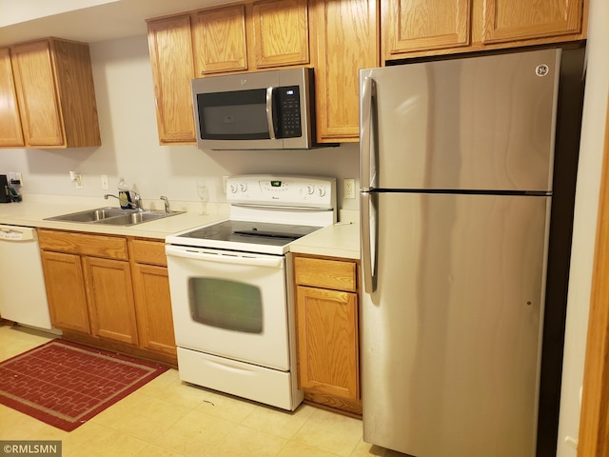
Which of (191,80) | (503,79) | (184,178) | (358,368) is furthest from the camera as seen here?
(184,178)

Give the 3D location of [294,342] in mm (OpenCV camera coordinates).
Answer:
(-51, 577, 2322)

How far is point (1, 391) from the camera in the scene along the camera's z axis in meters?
2.69

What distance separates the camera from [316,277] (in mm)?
2199

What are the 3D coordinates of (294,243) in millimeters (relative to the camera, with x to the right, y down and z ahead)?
(-49, 73, 2252)

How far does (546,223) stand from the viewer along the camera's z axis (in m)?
1.57

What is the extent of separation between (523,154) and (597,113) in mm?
675

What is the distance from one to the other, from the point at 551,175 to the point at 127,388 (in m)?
2.45

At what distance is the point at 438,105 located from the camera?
164 centimetres

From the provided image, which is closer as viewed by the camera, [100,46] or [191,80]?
[191,80]

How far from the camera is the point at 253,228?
2.73 meters

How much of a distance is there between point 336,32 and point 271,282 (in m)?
1.25

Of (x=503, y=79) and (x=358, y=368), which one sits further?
(x=358, y=368)

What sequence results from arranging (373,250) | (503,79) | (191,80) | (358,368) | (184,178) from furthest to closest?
(184,178) > (191,80) > (358,368) > (373,250) > (503,79)

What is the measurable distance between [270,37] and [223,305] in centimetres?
142

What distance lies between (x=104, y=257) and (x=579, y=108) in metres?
2.67

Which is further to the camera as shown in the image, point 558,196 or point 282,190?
point 282,190

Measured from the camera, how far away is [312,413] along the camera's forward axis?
94.9 inches

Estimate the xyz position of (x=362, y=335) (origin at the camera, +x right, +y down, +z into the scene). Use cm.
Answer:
(25, 47, 201)

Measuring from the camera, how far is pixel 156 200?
3.40 m

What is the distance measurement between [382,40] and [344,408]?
1.84 metres

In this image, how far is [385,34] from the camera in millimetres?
2084

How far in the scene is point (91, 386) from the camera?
272 centimetres
